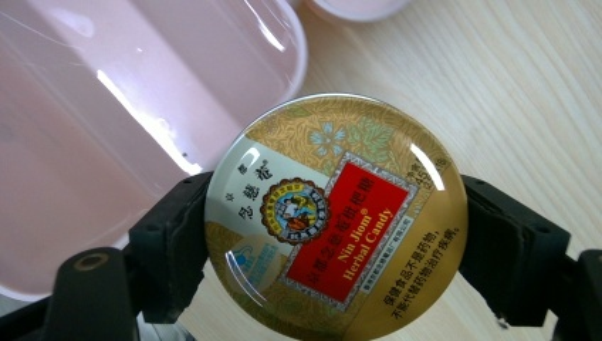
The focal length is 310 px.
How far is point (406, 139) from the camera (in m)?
0.068
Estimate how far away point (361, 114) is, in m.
0.068
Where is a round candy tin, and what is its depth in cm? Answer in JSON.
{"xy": [337, 212], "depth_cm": 7.1}
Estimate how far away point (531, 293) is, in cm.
6.3
